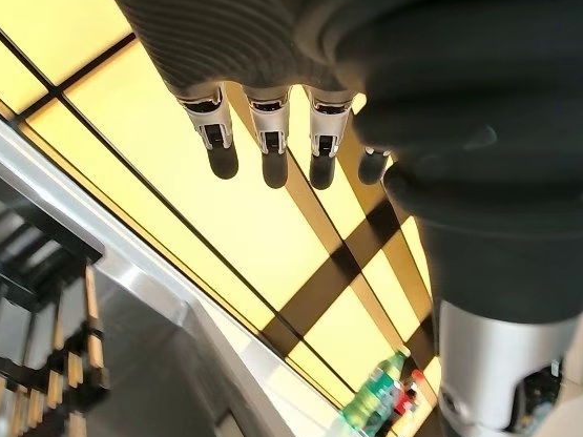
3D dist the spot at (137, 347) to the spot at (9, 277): 157 mm
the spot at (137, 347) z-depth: 390 mm
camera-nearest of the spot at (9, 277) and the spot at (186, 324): the spot at (9, 277)
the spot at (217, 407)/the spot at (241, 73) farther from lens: the spot at (217, 407)
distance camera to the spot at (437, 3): 50 mm
